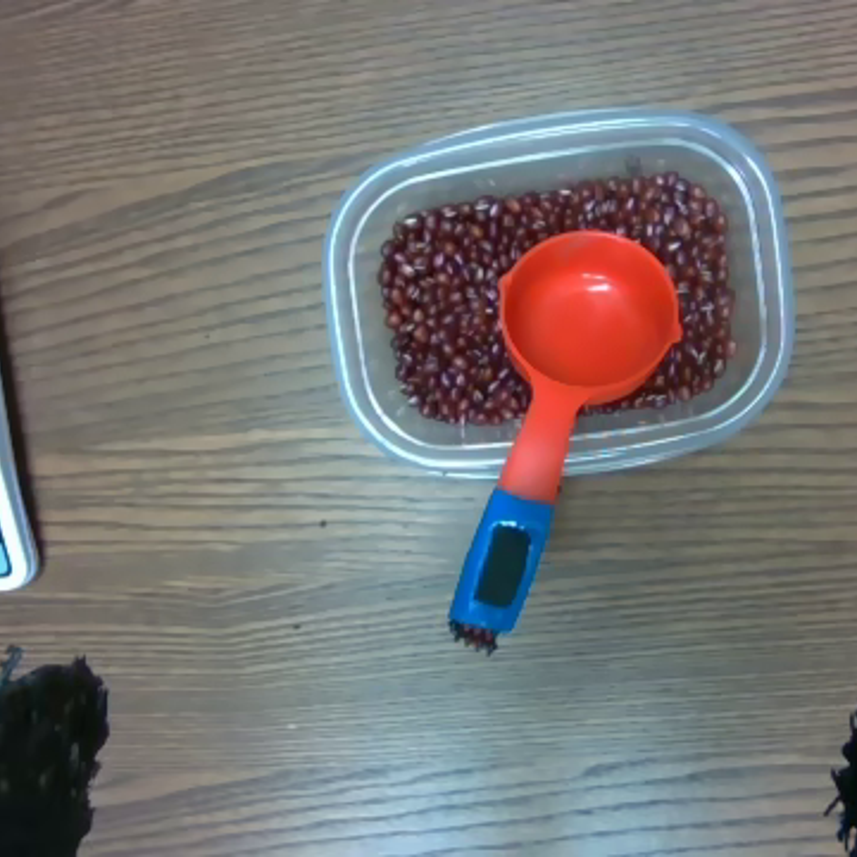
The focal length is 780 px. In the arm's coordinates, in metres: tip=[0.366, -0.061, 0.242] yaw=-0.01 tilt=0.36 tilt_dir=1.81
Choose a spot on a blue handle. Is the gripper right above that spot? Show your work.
Blue handle: pixel (501, 563)
Going straight down, the gripper lands at: (534, 489)
Gap right in the image ≈ -0.011 m
Gap up in the image ≈ -0.023 m
Image right, in the arm's axes = (cos(yaw), sin(yaw)) = (cos(-0.01), sin(-0.01)) = (1.000, -0.010)
Image up, in the arm's axes = (-sin(yaw), cos(yaw)) = (0.010, 1.000)
Move = gap right × image right + gap up × image up = -0.011 × (1.000, -0.010) + (-0.023) × (0.010, 1.000) = (-0.011, -0.023) m
New position = tip + move = (0.366, -0.061) + (-0.011, -0.023) = (0.355, -0.084) m
Distance to move = √((-0.011)² + (-0.023)²) = 0.025 m
Lined up (within 0.02 m)? 0.025 ≥ 0.02, so no
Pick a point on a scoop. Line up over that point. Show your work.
Scoop: pixel (591, 298)
Going straight down, the gripper lands at: (534, 489)
Gap right in the image ≈ 0.019 m
Gap up in the image ≈ 0.066 m
Image right, in the arm's axes = (cos(yaw), sin(yaw)) = (cos(-0.01), sin(-0.01)) = (1.000, -0.010)
Image up, in the arm's axes = (-sin(yaw), cos(yaw)) = (0.010, 1.000)
Move = gap right × image right + gap up × image up = 0.019 × (1.000, -0.010) + 0.066 × (0.010, 1.000) = (0.020, 0.066) m
New position = tip + move = (0.366, -0.061) + (0.020, 0.066) = (0.386, 0.005) m
Distance to move = √(0.020² + 0.066²) = 0.069 m
Already lined up (within 0.02 m)? 0.069 ≥ 0.02, so no
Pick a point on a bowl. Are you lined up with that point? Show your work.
Bowl: pixel (543, 153)
Going straight down, the gripper lands at: (534, 489)
Gap right in the image ≈ 0.002 m
Gap up in the image ≈ 0.115 m
Image right, in the arm's axes = (cos(yaw), sin(yaw)) = (cos(-0.01), sin(-0.01)) = (1.000, -0.010)
Image up, in the arm's axes = (-sin(yaw), cos(yaw)) = (0.010, 1.000)
Move = gap right × image right + gap up × image up = 0.002 × (1.000, -0.010) + 0.115 × (0.010, 1.000) = (0.003, 0.115) m
New position = tip + move = (0.366, -0.061) + (0.003, 0.115) = (0.369, 0.054) m
Distance to move = √(0.003² + 0.115²) = 0.115 m
Lined up (within 0.02 m)? 0.115 ≥ 0.02, so no
